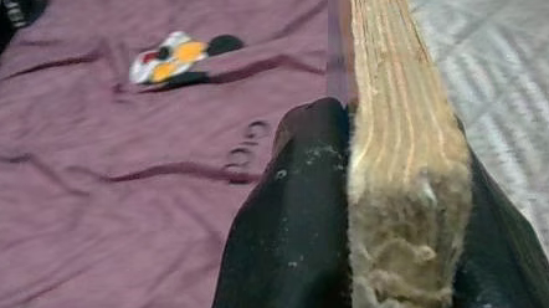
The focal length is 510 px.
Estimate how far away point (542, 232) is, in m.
0.490
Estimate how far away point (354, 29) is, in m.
0.088
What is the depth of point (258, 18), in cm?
70.2
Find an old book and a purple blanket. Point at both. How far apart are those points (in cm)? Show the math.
Old book: at (409, 185), depth ≈ 5.9 cm
Purple blanket: at (88, 190), depth ≈ 48.7 cm
Gap across the image ≈ 25.9 cm
Depth gap = 48.7 - 5.9 = 42.8 cm
Straight-line distance = √(gap across the image² + depth gap²) = √(25.9² + 42.8²) = 50.0 cm
